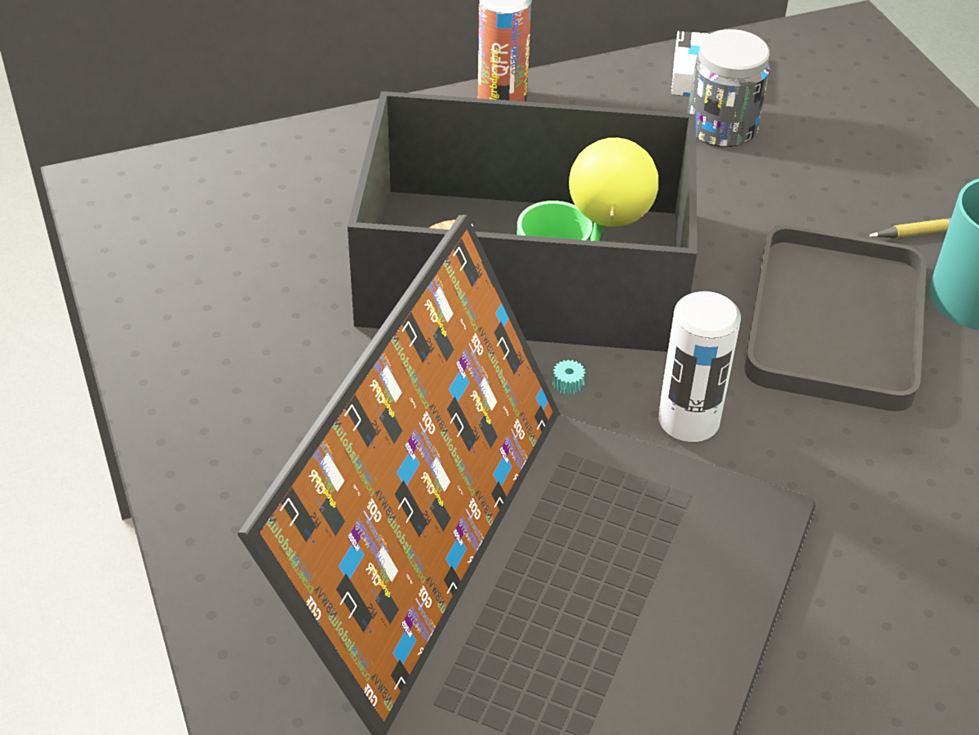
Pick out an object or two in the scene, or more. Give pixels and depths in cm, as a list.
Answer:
- marker (915, 229): 143.1 cm
- laptop (515, 541): 115.3 cm

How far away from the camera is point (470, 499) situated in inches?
44.47

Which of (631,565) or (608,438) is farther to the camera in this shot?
(608,438)

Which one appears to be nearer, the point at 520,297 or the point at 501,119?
the point at 520,297

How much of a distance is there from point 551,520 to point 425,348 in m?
0.189

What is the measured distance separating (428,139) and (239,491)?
1.368 feet

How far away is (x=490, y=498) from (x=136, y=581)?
1093mm

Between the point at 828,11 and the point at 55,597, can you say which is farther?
the point at 55,597

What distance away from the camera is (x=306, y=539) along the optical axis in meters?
0.964

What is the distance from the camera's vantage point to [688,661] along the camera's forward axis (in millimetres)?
1080

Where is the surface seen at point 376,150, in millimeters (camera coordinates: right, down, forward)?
(-104, -200, 1343)

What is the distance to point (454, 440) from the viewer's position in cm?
111.3

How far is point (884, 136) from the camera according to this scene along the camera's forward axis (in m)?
1.554

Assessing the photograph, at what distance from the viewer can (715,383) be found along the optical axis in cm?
119.1

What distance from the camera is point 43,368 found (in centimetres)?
239.0

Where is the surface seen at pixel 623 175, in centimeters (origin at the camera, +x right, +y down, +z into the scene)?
(11.6, -16.6, 125.8)

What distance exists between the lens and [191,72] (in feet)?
5.541

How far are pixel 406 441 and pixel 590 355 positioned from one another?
0.304m
